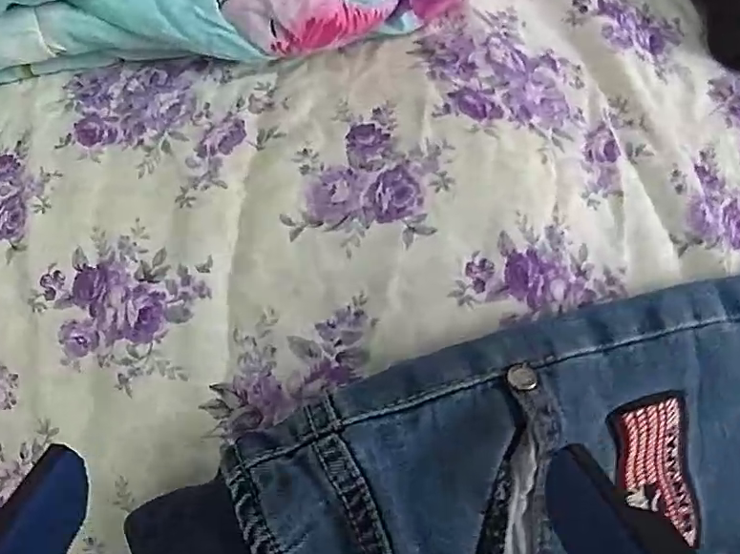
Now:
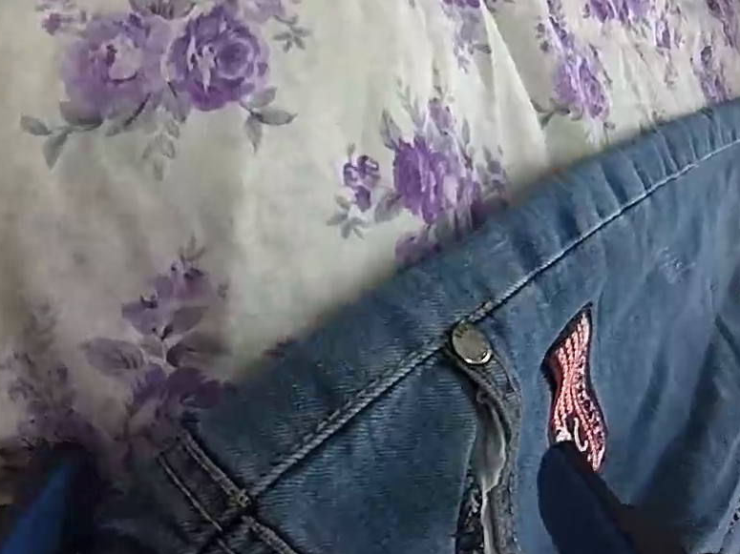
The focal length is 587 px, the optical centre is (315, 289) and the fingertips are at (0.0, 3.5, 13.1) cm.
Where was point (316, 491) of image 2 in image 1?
[384, 437]
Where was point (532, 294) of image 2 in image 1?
[596, 359]
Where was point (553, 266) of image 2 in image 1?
[626, 345]
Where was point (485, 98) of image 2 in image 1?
[612, 230]
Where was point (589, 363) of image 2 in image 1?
[685, 450]
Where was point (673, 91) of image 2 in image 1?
out of view
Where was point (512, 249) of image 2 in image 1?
[585, 326]
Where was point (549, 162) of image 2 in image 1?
[678, 283]
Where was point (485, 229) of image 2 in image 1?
[570, 314]
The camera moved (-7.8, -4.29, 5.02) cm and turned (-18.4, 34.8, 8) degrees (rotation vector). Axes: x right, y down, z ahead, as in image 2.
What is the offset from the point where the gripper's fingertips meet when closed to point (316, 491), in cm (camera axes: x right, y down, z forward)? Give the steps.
Same point in image 1: (384, 437)
Lens distortion: small
Corrected for the turn = (384, 437) rotated by (18.4, -34.8, -8) degrees = (12, 261)
Disparity in x = 12 - 316 = -304 px
Pixels from centre = 12 - 315 = -303 px
Depth = (focal length * move right - pixels from centre * move ahead) / disparity = (587 * (-7.8) - (-303) * 5.02) / (-304) = (-4578.6 - (-1521.06)) / (-304) = -3057.54 / (-304) = 10.1 cm
Right of the camera = (x - centre x) * depth / focal length = (316 - 315) * 10.1 / 587 = 0.0 cm
Down from the camera = (y - centre y) * depth / focal length = (491 - 289) * 10.1 / 587 = 3.5 cm
Offset = (right, down, depth) - fingertips = (0.0, 3.5, 10.1) - (0.0, 3.5, 13.1) = (0.0, 0.0, -3.0) cm
Between the fingers? maybe
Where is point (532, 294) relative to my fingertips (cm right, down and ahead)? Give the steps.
Same point in image 1: (596, 359)
Lens distortion: noticeable, but triangulation still works here
Corrected for the turn = (596, 359) rotated by (18.4, -34.8, -8) degrees = (213, 153)
Disparity in x = 213 - 532 = -319 px
Pixels from centre = 213 - 315 = -102 px
Depth = (focal length * move right - pixels from centre * move ahead) / disparity = (587 * (-7.8) - (-102) * 5.02) / (-319) = (-4578.6 - (-512.04)) / (-319) = -4066.56 / (-319) = 12.7 cm
Right of the camera ≈ 5.0 cm
Down from the camera ≈ 0.1 cm
Offset = (right, down, depth) - fingertips = (5.0, 0.1, 12.7) - (0.0, 3.5, 13.1) = (5.0, -3.4, -0.4) cm
Between the fingers? no
